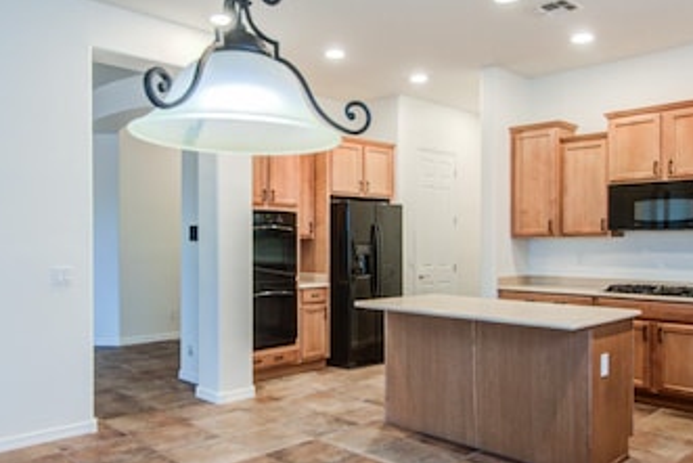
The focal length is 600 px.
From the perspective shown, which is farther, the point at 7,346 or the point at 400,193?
the point at 400,193

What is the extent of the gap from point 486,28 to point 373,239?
95.9 inches

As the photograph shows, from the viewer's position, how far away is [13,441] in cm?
373

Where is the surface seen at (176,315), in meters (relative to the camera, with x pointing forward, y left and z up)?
(7.98, 2.27, -1.12)

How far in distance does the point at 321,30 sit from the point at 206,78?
3128 millimetres

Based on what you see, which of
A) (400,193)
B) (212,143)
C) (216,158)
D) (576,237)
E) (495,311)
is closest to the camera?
(212,143)

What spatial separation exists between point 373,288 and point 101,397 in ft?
9.23

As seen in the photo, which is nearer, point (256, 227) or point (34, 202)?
point (34, 202)

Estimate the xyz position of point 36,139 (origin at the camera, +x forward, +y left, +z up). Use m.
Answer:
(3.87, 2.01, 0.59)

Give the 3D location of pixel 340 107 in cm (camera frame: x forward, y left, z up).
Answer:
(731, 8, 148)

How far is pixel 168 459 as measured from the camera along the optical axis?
360cm

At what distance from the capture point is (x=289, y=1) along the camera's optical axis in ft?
13.7

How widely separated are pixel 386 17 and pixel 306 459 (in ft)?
10.3

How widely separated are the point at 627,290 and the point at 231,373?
11.2ft

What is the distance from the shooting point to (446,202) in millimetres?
7472

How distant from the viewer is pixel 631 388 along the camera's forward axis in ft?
12.2

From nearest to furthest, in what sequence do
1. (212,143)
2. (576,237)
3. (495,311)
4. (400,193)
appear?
(212,143) → (495,311) → (576,237) → (400,193)

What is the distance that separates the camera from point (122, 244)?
24.3ft

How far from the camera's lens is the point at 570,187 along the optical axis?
561cm

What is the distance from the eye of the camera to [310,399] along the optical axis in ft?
16.4

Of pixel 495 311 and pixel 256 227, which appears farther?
pixel 256 227

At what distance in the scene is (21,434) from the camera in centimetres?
377

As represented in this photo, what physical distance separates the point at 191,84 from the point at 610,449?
312cm
